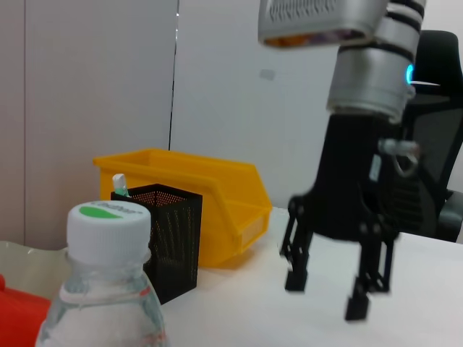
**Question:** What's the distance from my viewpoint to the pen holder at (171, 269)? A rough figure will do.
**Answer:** approximately 18 inches

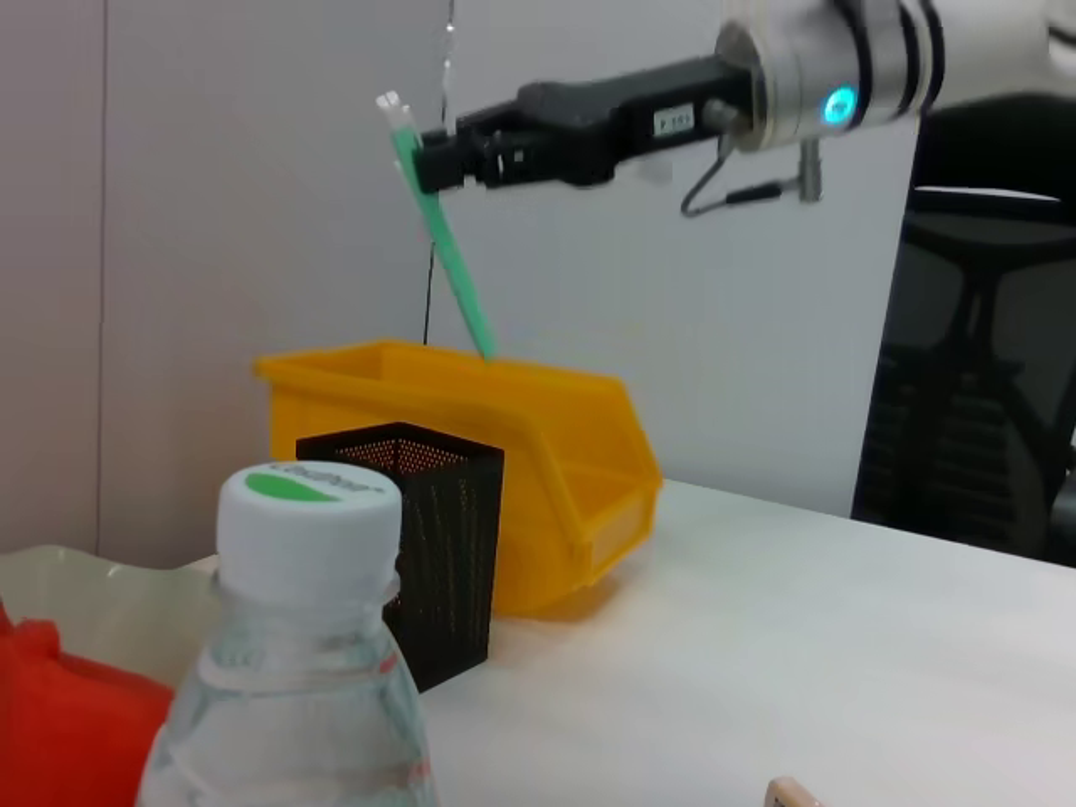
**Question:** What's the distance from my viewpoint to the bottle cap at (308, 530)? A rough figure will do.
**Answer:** approximately 7 inches

